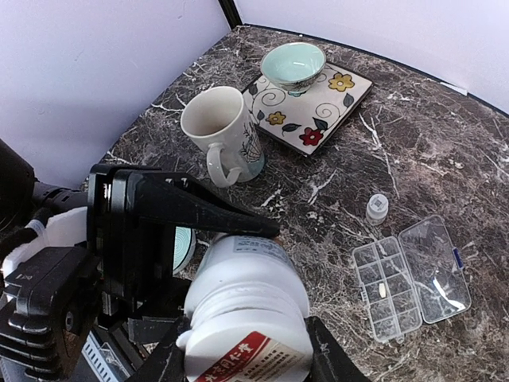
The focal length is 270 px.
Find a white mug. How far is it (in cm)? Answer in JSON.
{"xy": [223, 131], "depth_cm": 32.5}
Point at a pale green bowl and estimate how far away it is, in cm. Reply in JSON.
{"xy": [293, 64], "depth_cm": 47.7}
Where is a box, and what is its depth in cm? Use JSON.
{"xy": [409, 278], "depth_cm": 30.3}
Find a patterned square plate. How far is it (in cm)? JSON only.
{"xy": [334, 99], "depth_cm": 45.5}
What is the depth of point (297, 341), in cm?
6.7
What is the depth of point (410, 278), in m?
0.302
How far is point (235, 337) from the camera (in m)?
0.065
